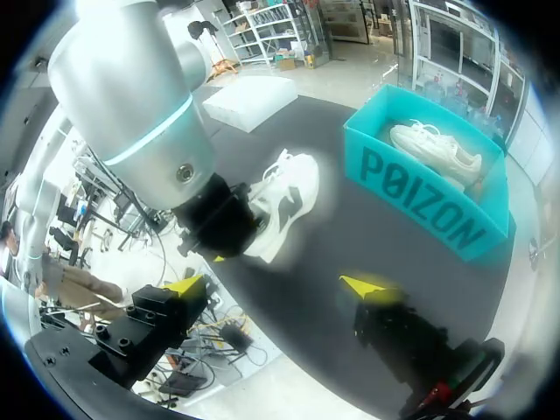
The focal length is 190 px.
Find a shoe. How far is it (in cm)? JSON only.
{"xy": [284, 196], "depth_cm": 37.5}
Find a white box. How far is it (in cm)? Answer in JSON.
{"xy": [249, 101], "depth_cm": 60.0}
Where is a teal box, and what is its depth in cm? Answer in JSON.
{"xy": [411, 190], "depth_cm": 28.3}
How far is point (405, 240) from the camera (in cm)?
32.4
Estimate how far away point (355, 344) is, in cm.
26.5
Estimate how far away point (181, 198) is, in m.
0.149
